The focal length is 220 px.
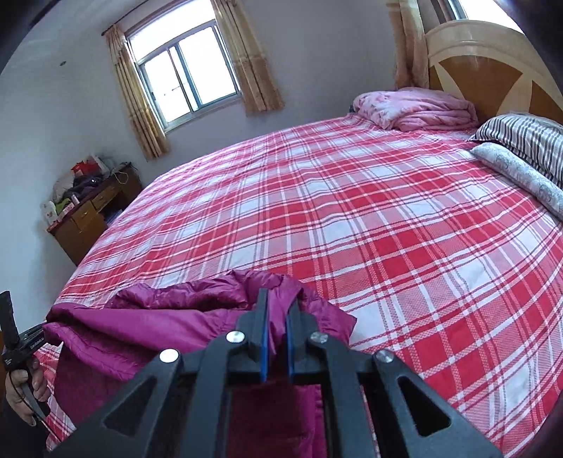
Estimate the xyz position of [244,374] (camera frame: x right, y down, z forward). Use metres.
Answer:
(-0.010, 0.045, 0.062)

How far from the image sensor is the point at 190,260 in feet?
1.32

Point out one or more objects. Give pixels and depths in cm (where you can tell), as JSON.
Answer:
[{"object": "wooden headboard", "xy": [493, 67]}, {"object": "folded pink quilt", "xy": [415, 107], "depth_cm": 58.6}]

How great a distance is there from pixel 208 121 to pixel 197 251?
193.4 centimetres

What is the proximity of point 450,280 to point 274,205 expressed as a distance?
1.175 ft

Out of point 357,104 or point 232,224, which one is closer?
point 232,224

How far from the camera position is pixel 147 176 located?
2.16m

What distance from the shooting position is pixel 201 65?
5.057 feet

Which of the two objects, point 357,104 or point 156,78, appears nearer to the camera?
point 357,104

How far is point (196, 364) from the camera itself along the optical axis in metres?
0.06

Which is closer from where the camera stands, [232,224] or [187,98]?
[232,224]

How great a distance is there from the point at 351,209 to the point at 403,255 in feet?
0.47

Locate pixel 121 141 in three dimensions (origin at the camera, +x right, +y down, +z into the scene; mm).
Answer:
(-1811, -1162, 1865)

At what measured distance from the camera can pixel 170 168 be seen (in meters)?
2.12

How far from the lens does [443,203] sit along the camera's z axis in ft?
0.98

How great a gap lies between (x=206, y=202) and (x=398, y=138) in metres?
0.66

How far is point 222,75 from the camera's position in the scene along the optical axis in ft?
5.35

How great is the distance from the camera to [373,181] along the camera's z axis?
1.381ft
